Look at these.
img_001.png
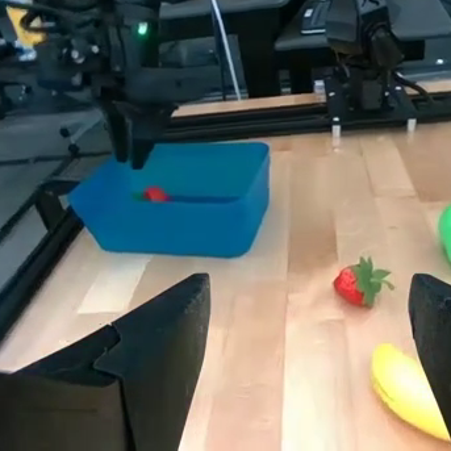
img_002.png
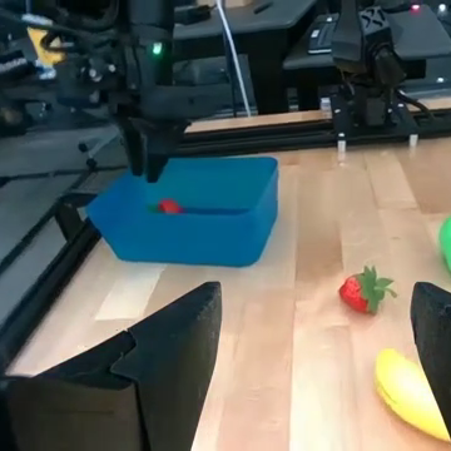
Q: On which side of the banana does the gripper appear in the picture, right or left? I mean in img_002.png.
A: left
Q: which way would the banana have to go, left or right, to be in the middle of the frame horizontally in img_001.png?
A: left
